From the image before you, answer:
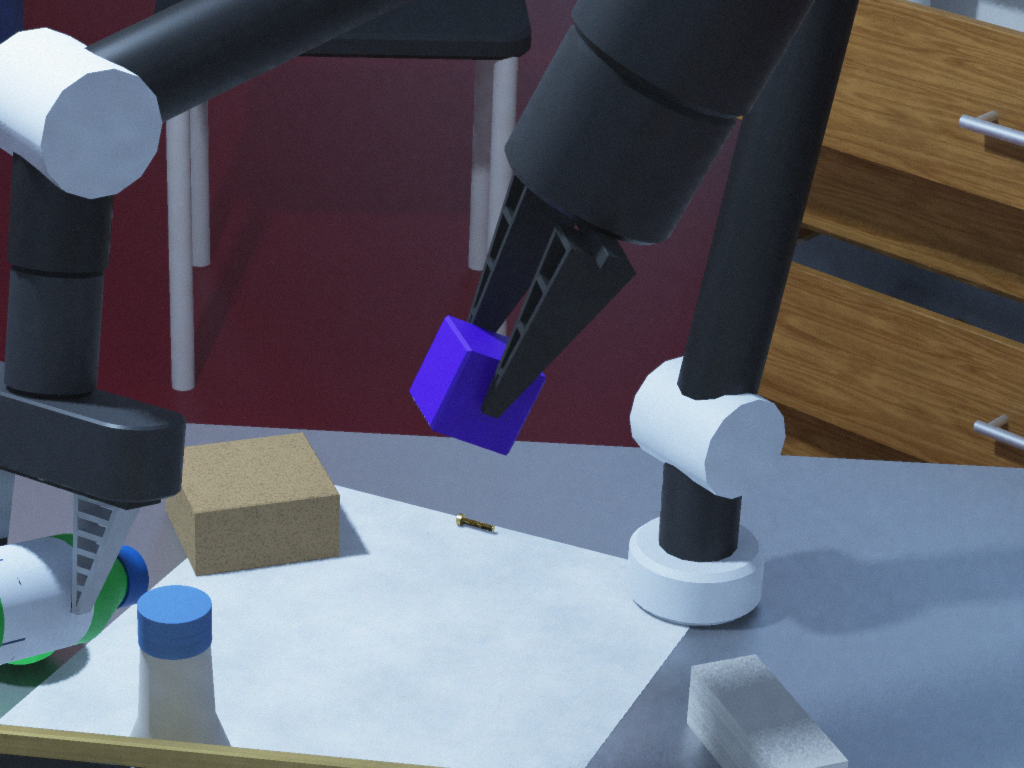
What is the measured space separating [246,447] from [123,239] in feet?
6.491

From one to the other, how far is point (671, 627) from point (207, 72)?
1.558 ft

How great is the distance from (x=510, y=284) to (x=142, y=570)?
376 mm

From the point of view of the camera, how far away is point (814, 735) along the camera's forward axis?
4.221 ft

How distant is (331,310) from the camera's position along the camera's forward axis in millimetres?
3274

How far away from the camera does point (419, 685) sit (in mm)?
1380

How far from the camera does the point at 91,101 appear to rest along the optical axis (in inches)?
43.56

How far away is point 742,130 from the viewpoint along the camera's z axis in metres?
1.370

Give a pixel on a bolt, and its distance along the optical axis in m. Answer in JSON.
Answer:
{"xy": [464, 520], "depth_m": 1.540}

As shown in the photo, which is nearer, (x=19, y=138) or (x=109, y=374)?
(x=19, y=138)

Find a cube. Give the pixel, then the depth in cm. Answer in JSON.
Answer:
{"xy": [466, 387], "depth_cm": 89.7}

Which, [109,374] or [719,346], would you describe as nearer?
[719,346]

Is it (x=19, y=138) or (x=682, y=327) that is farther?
(x=682, y=327)

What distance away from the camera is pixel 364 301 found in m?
3.304

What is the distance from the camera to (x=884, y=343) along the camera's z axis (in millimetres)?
2261

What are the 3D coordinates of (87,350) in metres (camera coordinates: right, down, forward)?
(-0.196, -0.015, 1.151)

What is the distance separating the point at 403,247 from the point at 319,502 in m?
2.009

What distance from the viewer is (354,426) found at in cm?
297.7

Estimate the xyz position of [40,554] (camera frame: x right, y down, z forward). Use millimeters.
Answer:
(-221, 80, 1169)
